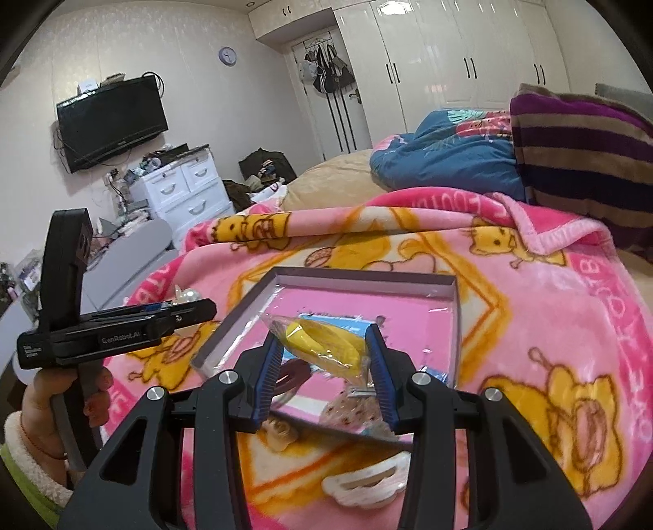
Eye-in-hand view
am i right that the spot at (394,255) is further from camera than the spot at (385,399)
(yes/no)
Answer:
yes
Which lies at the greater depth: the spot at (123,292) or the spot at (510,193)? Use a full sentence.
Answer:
Comparing the spot at (510,193) and the spot at (123,292), the more distant object is the spot at (123,292).
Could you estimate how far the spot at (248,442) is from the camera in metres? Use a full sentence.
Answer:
From the lens, the spot at (248,442) is about 0.216 meters away.
